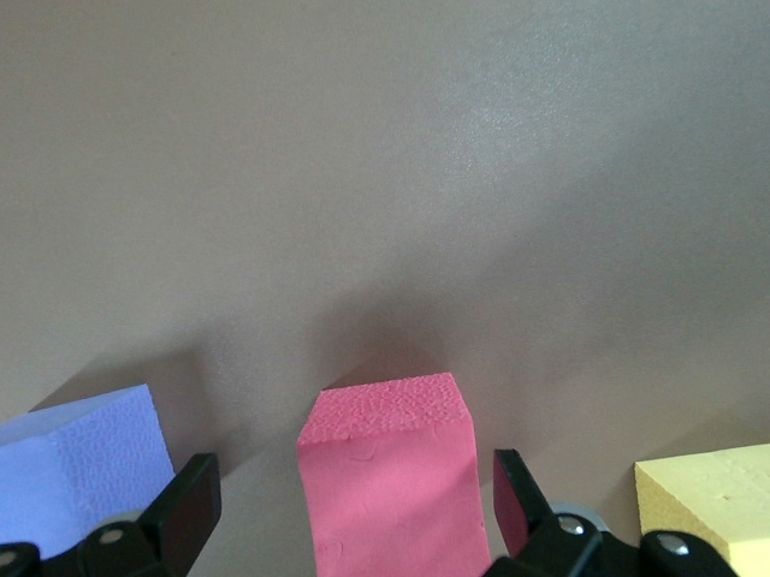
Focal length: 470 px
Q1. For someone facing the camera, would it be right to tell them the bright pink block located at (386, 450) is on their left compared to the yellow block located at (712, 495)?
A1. no

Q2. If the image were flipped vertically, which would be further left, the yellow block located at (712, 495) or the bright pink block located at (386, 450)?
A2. the bright pink block

